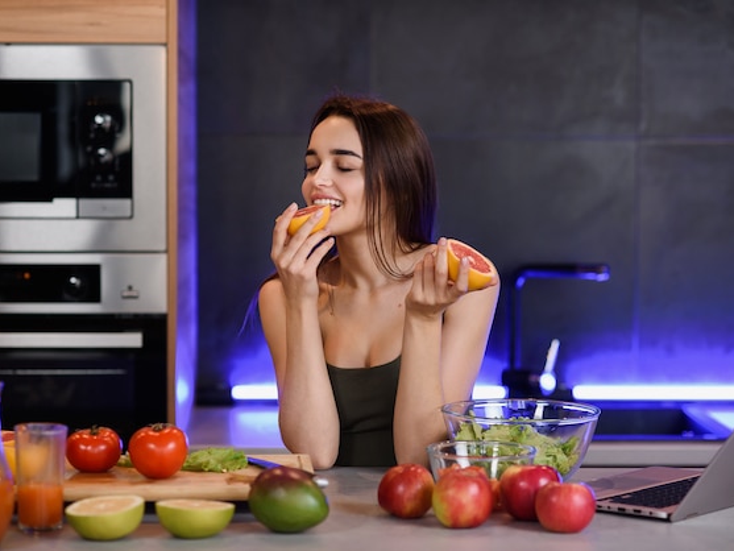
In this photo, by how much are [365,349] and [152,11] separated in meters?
1.36

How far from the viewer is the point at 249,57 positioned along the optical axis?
3.80 m

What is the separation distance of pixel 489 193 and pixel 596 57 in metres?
0.59

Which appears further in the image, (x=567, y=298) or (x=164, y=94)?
(x=567, y=298)

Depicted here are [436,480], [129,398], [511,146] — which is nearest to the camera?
[436,480]

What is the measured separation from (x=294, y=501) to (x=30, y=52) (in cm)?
223

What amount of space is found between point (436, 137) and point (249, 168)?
656 millimetres

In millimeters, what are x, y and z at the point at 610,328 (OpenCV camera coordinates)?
(856, 187, 3868)

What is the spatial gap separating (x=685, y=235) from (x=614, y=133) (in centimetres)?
43

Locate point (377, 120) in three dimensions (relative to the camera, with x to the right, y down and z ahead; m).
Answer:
(0.02, -0.35, 2.45)

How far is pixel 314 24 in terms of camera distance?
3788 millimetres

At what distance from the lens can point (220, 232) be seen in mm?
3827

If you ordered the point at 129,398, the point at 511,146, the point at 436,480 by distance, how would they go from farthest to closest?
the point at 511,146 → the point at 129,398 → the point at 436,480

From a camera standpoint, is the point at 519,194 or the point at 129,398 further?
the point at 519,194

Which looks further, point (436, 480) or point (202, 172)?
point (202, 172)

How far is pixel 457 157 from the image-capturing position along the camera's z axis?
382 cm

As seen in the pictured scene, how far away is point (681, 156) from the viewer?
3834mm

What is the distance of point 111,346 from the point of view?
3.25m

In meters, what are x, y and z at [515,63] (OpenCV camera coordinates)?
(0.52, -0.73, 3.81)

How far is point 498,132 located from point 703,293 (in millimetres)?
909

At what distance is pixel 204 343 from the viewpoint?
386 cm

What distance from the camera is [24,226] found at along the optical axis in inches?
129

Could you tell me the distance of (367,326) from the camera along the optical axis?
8.30 ft
